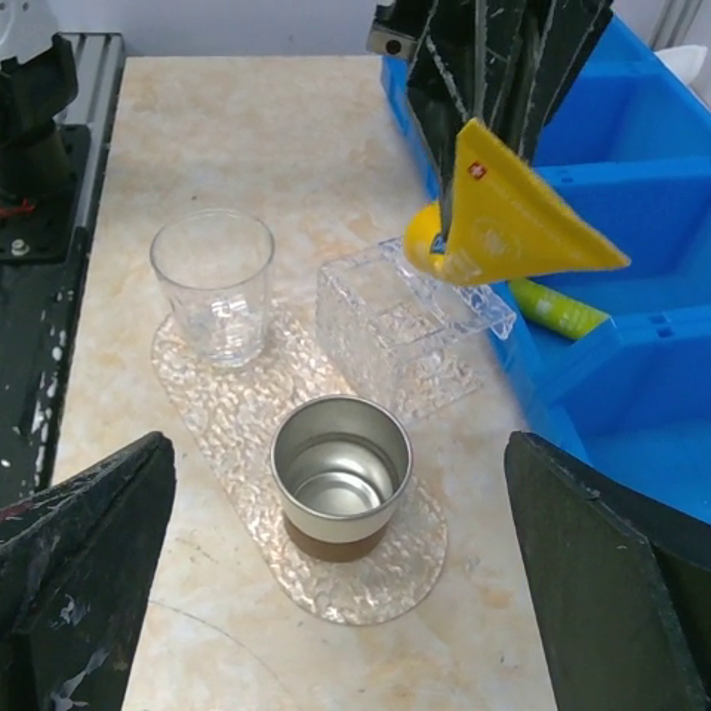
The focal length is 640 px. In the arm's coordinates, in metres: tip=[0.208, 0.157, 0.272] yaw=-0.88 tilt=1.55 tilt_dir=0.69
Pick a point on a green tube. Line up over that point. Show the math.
Green tube: pixel (562, 314)
Where the gripper would land: (303, 693)
Offset right in the picture: about 0.189 m
Offset up in the picture: about 0.272 m
Picture right, in the arm's axes = (cos(yaw), sin(yaw)) = (cos(-0.88), sin(-0.88)) = (0.637, -0.771)
Picture up, in the arm's axes = (-sin(yaw), cos(yaw)) = (0.771, 0.637)
Move = offset right * picture right + offset up * picture up = 0.189 * (0.637, -0.771) + 0.272 * (0.771, 0.637) = (0.330, 0.028) m
New position = tip + move = (0.208, 0.157) + (0.330, 0.028) = (0.538, 0.185) m
Distance to move = sqrt(0.330^2 + 0.028^2) = 0.331 m
Lined up before the move (within 0.02 m)? 0.331 >= 0.02, so no
